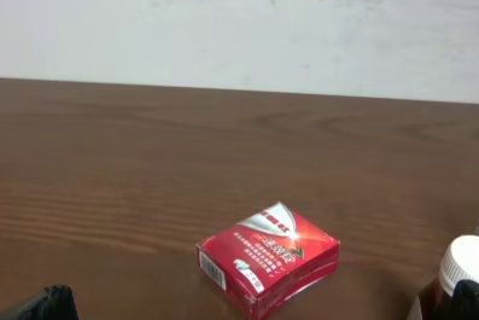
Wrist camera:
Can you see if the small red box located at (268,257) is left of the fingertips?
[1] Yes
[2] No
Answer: 2
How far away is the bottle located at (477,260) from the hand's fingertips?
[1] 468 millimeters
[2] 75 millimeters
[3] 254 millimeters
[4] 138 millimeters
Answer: 4
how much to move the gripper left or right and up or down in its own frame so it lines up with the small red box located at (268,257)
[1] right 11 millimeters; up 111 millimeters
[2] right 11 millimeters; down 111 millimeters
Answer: 2
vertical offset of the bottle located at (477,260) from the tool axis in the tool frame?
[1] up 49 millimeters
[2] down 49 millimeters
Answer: 2
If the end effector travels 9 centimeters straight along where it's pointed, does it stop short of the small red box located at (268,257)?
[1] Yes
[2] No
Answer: 1
